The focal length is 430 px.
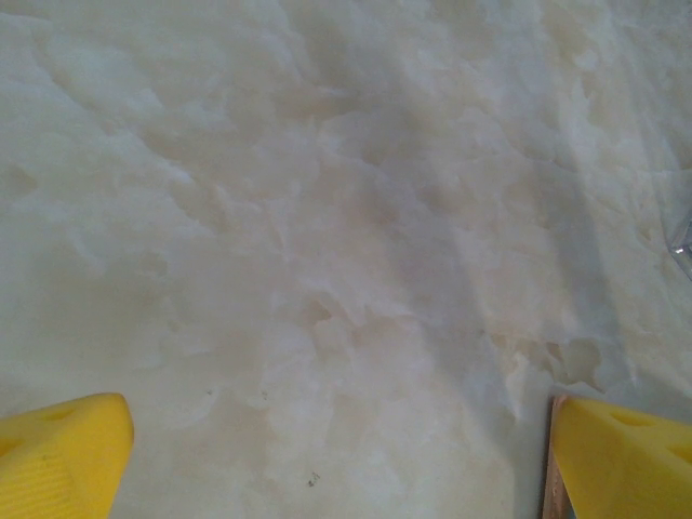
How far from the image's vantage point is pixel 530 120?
0.837 ft

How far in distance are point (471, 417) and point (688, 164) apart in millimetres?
262

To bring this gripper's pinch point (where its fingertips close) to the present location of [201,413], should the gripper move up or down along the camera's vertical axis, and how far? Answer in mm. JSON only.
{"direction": "down", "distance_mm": 22}

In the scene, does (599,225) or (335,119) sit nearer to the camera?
(335,119)

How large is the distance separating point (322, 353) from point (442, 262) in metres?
0.076

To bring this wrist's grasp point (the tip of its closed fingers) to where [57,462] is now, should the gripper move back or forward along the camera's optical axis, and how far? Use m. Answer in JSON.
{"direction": "back", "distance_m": 0.023}

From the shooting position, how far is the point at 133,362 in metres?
0.153

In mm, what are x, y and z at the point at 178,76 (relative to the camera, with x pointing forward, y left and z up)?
(182, 69, 81)

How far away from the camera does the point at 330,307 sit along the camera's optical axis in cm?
18.5

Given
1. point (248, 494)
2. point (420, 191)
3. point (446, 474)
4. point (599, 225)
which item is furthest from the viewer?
point (599, 225)

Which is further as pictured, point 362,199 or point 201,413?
point 362,199

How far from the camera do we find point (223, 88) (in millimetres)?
188

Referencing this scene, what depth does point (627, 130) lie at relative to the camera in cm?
28.8

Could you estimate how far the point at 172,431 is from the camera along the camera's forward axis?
153 millimetres

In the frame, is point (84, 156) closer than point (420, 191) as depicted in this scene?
Yes

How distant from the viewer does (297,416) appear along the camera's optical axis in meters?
0.170

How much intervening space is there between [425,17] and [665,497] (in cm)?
25.0

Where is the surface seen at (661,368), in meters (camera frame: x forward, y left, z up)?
(0.252, -0.193, -0.063)

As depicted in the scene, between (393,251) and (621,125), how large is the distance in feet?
0.677

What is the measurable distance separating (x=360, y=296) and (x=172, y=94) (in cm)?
11.9

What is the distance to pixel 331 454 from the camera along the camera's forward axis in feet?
0.564

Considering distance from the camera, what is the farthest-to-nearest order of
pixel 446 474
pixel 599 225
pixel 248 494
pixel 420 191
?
pixel 599 225, pixel 420 191, pixel 446 474, pixel 248 494

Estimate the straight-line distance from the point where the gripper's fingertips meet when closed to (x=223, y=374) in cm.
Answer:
8.4

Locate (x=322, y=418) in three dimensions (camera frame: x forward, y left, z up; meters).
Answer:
(0.174, 0.007, -0.064)

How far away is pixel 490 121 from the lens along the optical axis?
0.243 m

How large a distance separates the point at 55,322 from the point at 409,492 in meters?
0.154

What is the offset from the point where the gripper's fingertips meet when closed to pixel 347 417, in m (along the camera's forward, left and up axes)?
(0.084, -0.003, -0.030)
